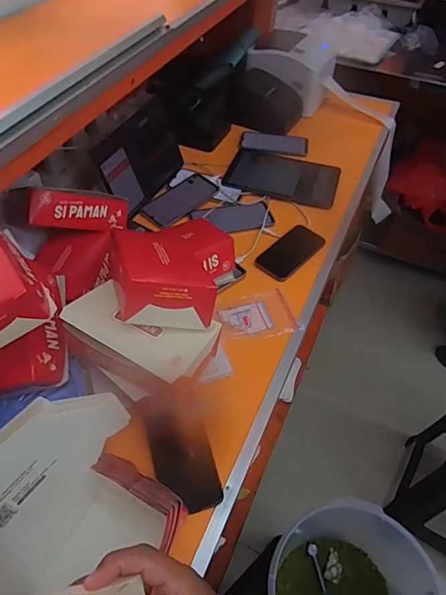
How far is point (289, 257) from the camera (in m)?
0.870
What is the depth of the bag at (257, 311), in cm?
78.8
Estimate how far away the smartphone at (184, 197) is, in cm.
97.6
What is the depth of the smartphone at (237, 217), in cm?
94.2
